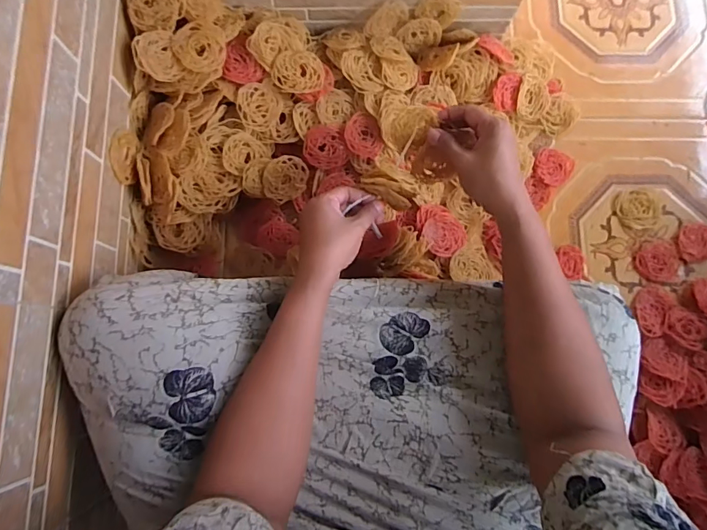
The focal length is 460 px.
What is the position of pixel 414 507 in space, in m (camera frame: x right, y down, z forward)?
(0.059, 0.231, 0.442)

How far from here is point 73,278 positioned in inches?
17.86

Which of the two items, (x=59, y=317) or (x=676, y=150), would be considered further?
(x=676, y=150)

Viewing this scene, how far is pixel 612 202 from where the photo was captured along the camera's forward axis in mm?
662

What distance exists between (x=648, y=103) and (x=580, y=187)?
0.571 ft

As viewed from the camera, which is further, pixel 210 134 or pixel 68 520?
pixel 210 134

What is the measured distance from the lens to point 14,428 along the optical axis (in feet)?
1.224

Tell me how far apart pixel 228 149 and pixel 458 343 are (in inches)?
14.29

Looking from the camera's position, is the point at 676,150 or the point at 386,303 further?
the point at 676,150

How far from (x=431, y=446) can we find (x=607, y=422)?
15.9 cm

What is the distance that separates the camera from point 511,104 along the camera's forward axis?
65.7 centimetres

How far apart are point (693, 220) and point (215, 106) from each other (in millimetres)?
677

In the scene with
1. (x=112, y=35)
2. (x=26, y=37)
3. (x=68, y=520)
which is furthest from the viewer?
(x=112, y=35)

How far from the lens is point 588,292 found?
48.8cm

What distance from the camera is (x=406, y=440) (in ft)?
1.505

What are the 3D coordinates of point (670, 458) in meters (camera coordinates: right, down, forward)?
(0.391, 0.238, 0.572)

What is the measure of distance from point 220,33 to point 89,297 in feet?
1.164

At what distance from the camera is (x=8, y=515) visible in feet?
1.201

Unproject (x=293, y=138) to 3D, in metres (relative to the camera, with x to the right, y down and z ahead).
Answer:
(-0.079, -0.167, 0.608)

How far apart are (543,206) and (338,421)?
1.378 feet

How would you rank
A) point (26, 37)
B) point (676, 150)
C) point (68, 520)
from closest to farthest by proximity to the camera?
point (26, 37) < point (68, 520) < point (676, 150)

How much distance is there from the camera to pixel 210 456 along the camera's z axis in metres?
0.390

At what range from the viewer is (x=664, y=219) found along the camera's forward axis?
2.173ft
